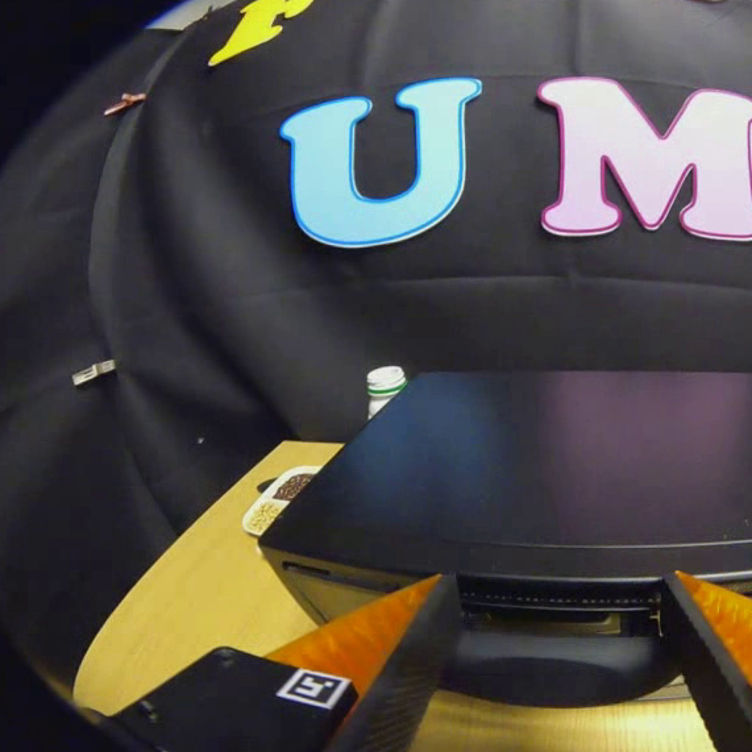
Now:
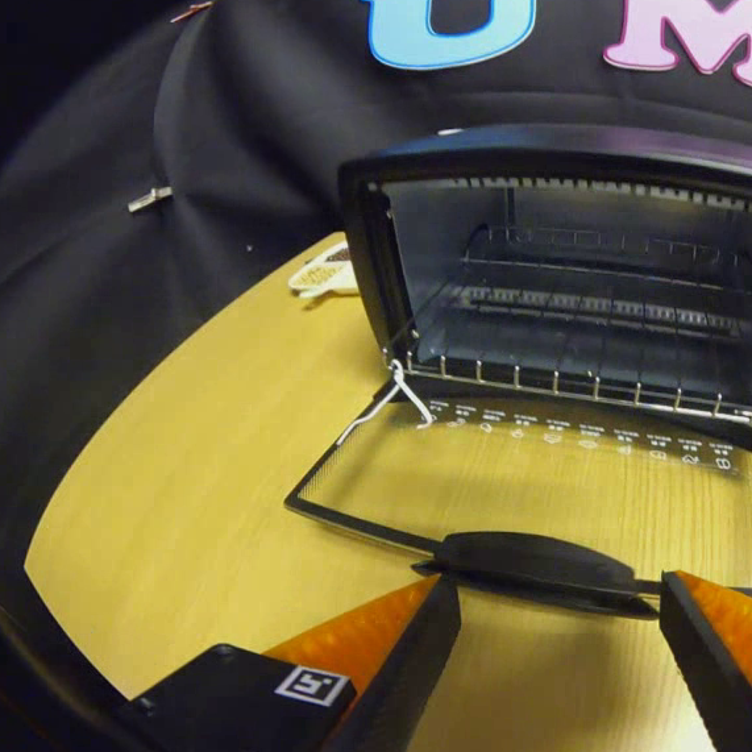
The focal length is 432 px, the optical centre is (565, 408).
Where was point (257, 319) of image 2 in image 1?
[216, 561]
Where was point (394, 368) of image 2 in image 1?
hidden
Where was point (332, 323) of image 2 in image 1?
hidden
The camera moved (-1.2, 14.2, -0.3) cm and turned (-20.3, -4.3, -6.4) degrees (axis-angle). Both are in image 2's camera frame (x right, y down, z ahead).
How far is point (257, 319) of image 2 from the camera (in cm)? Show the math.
Same point in image 1: (216, 561)
Lens distortion: too large to triangulate
Depth by eye: about 40.3 cm
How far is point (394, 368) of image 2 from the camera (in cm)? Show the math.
Same point in image 1: hidden, so can't triangulate
Depth by eye: about 26.5 cm
